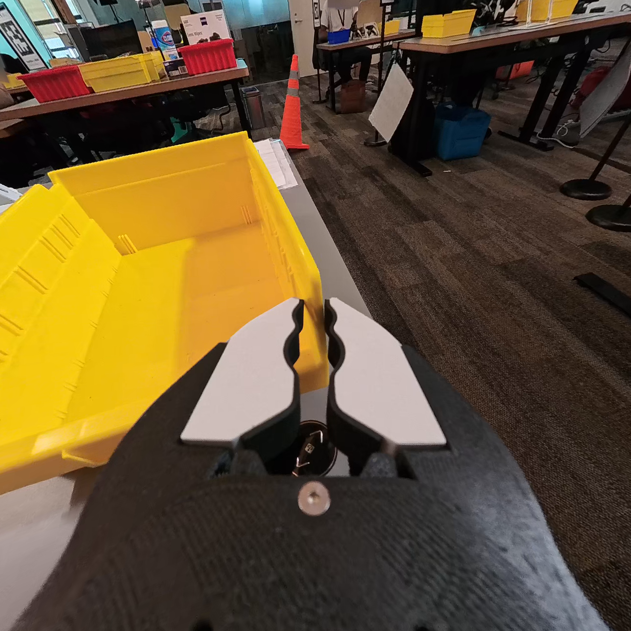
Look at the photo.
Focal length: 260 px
If I'm looking through this camera, how far away is point [201, 262] in millimetres? Number only.
Answer: 315
What depth would a depth sensor at the camera report for point [190, 212] in millimetres? Number only.
Answer: 335
What's the distance from my viewpoint to point [513, 86] in millimetres? Number only.
Answer: 3451
